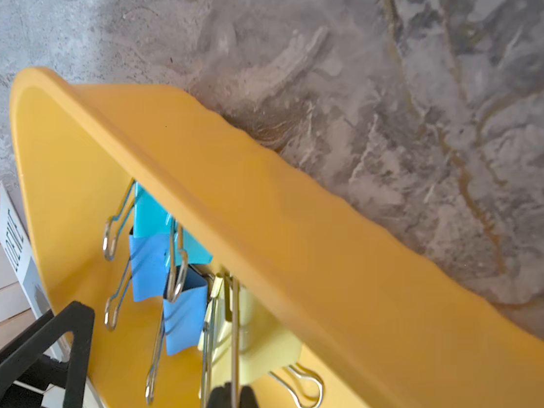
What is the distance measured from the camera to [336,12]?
106 millimetres

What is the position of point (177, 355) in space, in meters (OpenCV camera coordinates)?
(-0.060, 0.089, 0.198)

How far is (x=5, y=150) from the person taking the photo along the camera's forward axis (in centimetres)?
38.9

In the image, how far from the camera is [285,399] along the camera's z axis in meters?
0.173

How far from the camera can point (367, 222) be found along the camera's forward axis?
0.377ft

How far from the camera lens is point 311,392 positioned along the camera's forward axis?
0.160 m

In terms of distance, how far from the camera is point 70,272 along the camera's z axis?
7.45 inches

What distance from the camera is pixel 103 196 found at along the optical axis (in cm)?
18.6

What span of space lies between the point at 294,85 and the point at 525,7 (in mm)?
63

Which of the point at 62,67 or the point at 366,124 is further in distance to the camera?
the point at 62,67

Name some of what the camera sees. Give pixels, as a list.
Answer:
- box (292,257)

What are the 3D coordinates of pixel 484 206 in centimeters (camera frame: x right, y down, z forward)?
(5.8, 0.1, 9.8)

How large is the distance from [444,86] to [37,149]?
0.539 feet

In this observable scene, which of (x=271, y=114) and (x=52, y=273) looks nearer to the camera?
(x=271, y=114)

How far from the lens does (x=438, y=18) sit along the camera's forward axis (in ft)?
0.302

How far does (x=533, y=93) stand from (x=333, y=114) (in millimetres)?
51
